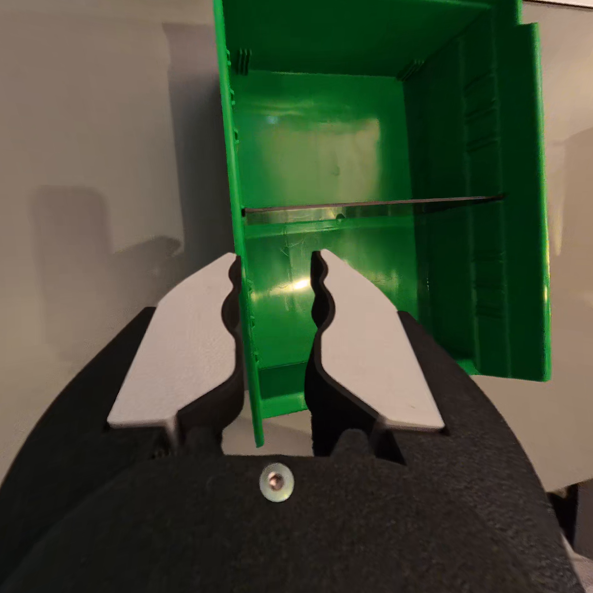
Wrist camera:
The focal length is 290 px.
depth reading for the point at (67, 381): 9 inches.
the point at (561, 382) camera range: 15 inches.
the point at (230, 460) depth (from camera): 2 inches.
viewer distance to the point at (18, 206): 8 inches.
camera depth of the point at (333, 145): 10 inches.
distance from camera to the point at (518, 86): 8 inches.
distance between the point at (114, 256) and the point at (230, 460): 9 inches.
distance between the point at (67, 381) and the point at (561, 382): 20 inches.
